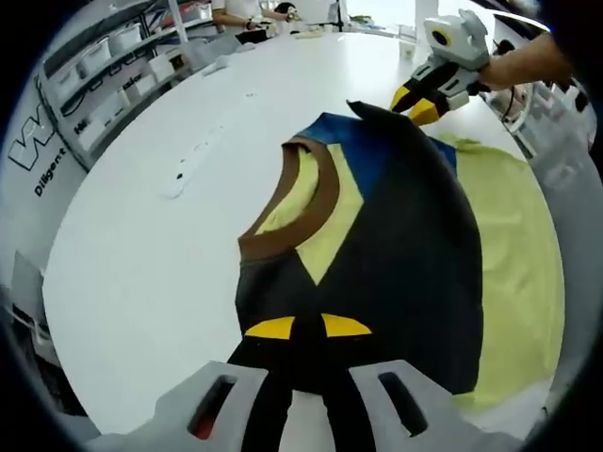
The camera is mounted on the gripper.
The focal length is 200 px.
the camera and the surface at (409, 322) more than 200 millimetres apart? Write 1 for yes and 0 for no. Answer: 0
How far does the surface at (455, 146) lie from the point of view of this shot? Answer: Around 18.2 centimetres
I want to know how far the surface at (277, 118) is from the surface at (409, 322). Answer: Around 29.2 centimetres
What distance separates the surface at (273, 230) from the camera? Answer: Around 15.4 centimetres
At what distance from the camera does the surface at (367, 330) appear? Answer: Around 8.5 centimetres
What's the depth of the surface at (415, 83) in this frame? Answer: Around 18.0 centimetres
